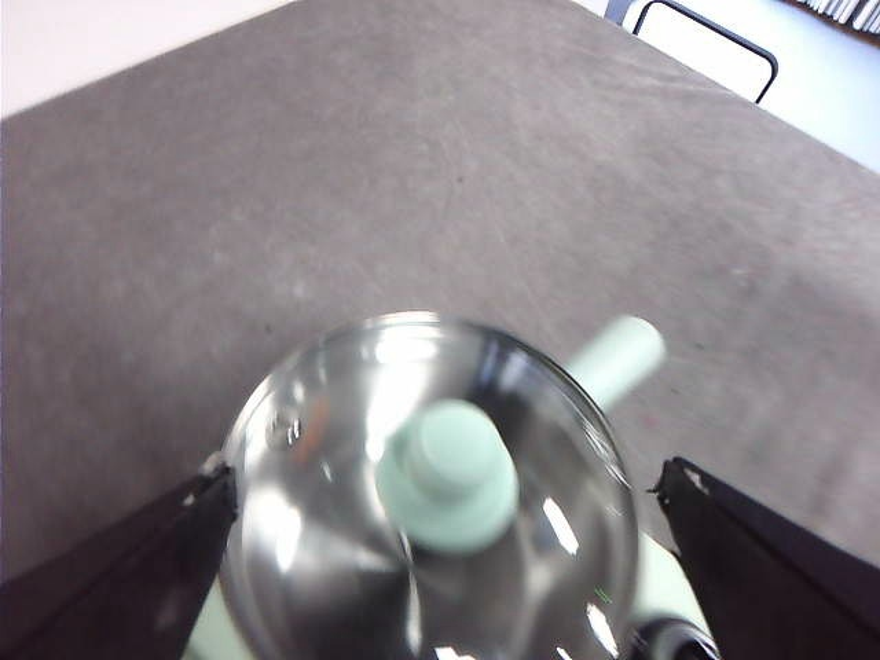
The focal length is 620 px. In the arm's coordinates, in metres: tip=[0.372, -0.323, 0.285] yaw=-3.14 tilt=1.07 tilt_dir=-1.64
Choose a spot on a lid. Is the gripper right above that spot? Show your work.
Lid: pixel (417, 426)
Where the gripper would land: (413, 640)
Error right in the picture ≈ -0.004 m
Error up in the picture ≈ 0.052 m
Picture right, in the arm's axes = (cos(yaw), sin(yaw)) = (cos(-3.14), sin(-3.14)) = (-1.000, -0.002)
Picture up, in the arm's axes = (-sin(yaw), cos(yaw)) = (0.002, -1.000)
Move = error right × picture right + error up × picture up = -0.004 × (-1.000, -0.002) + 0.052 × (0.002, -1.000) = (0.004, -0.052) m
New position = tip + move = (0.372, -0.323) + (0.004, -0.052) = (0.376, -0.375) m
Distance to move = √(0.004² + (-0.052)²) = 0.052 m
Lined up (within 0.02 m)? 0.052 ≥ 0.02, so no
